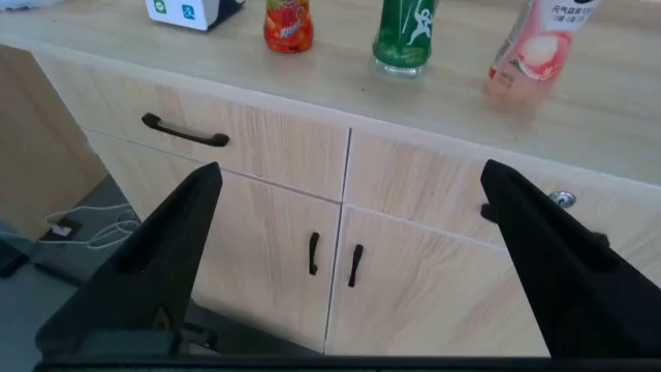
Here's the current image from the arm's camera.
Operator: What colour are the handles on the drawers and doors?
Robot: The handles are black.
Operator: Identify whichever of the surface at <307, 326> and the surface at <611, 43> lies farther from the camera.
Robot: the surface at <307, 326>
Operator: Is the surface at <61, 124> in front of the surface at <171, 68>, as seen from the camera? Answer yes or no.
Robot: no
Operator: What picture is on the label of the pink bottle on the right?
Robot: The label shows a picture of a peach.
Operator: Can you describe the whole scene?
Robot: A light wood-grain cabinet with drawers and doors fills most of the view, with three drink bottles and a small sign or box standing on its top. The dark fingers of a gripper reach in from the lower part of the picture. A white cable lies on the grey floor at the left.
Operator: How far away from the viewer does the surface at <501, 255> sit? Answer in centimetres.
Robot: 46.5 cm
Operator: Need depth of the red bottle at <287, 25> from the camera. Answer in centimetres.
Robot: 40.6 cm
